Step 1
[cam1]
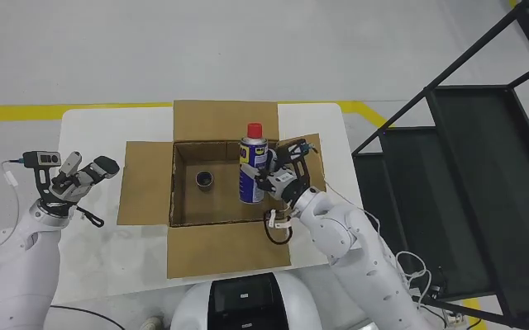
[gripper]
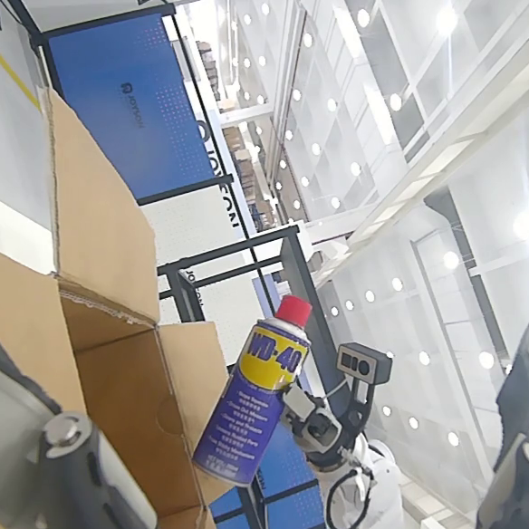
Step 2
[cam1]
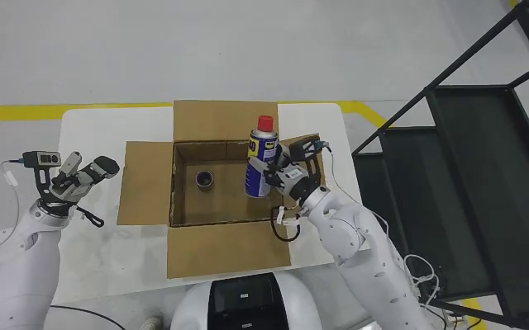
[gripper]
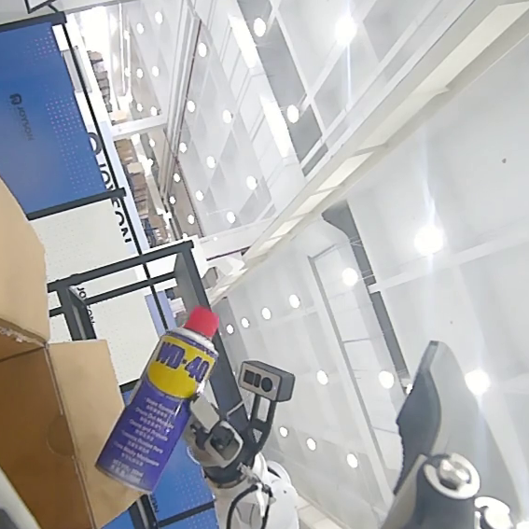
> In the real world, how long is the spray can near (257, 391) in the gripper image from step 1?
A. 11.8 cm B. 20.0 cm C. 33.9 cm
B.
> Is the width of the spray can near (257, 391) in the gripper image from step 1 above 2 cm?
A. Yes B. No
A.
